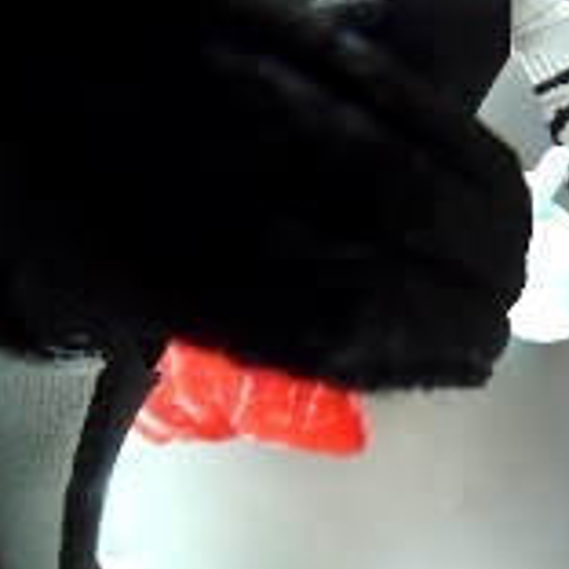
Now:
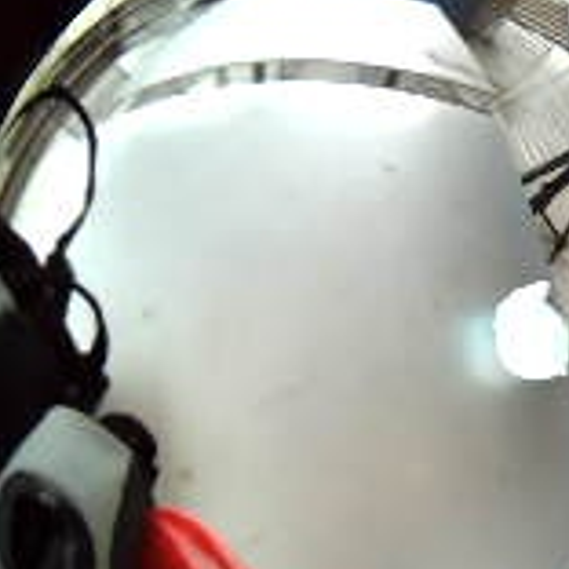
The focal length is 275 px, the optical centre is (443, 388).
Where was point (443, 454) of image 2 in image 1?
[358, 455]
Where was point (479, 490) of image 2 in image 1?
[429, 516]
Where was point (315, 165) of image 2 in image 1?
out of view
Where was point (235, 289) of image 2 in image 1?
out of view
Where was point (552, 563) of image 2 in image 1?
out of view
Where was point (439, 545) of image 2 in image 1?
out of view
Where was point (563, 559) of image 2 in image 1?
out of view
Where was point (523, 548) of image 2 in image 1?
out of view
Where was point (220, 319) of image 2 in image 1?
out of view
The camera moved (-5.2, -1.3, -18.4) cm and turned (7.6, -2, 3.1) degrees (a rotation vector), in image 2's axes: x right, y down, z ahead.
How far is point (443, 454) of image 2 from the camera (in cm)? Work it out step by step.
In image 1: (358, 455)
Lens distortion: small
With the camera's turn undone = (358, 455) rotated by (-7.6, 2, -3.1) degrees = (370, 499)
Disparity in x = 370 - 443 = -73 px
Pixels from centre = 370 - 443 = -73 px
Depth = (focal length × move right - pixels from centre × move ahead) / disparity = (275 × (-5.2) - (-73) × (-18.4)) / (-73) = (-1430 - 1343.2) / (-73) = -2773.2 / (-73) = 38.0 cm
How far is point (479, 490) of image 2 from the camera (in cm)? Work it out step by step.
In image 1: (429, 516)
Lens distortion: too large to triangulate
Estimated depth ≈ 39.1 cm
